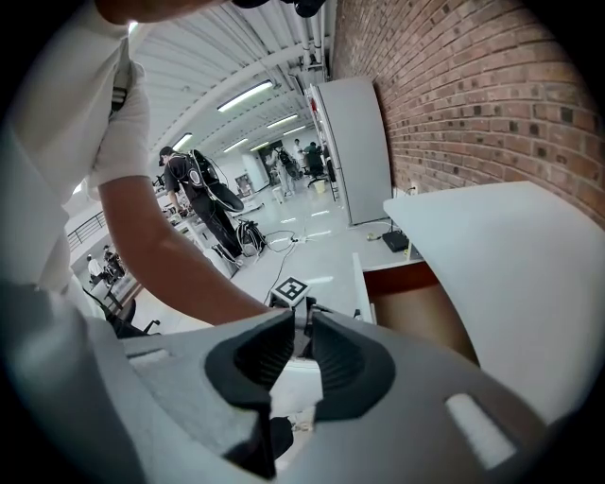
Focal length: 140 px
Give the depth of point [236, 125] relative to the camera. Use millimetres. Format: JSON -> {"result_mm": 3831}
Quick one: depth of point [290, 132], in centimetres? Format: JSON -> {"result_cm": 449.1}
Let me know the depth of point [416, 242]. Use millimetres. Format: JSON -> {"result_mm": 156}
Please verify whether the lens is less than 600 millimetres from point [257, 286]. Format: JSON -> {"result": false}
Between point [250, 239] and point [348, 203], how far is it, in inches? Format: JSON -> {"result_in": 48.2}
